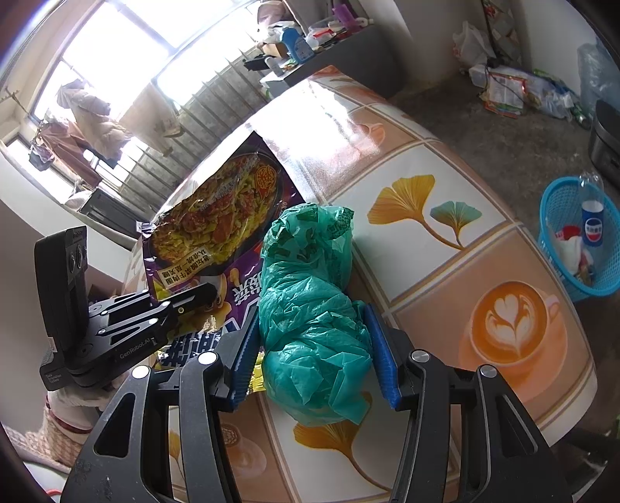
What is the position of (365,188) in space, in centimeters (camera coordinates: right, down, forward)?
(3.4, -4.8, 16.5)

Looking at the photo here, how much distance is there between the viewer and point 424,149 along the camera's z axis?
0.154 m

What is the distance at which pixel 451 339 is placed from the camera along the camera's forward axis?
0.094 metres

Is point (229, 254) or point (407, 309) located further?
point (229, 254)

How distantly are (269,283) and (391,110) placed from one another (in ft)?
0.692

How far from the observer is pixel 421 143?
0.522 ft

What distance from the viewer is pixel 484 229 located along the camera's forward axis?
0.352 ft

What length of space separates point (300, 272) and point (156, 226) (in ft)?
0.610

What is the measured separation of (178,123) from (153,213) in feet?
3.151

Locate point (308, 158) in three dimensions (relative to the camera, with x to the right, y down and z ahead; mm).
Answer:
(-9, -95, 222)

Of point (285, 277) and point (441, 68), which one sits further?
point (441, 68)

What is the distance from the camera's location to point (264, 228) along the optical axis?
0.195 m

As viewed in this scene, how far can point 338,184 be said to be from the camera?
0.181 metres

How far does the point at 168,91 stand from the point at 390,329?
2.425m

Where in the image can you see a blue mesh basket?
[562, 209]

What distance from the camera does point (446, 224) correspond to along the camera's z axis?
12.0cm

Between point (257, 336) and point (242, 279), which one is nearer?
point (257, 336)

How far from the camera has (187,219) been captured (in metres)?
0.209
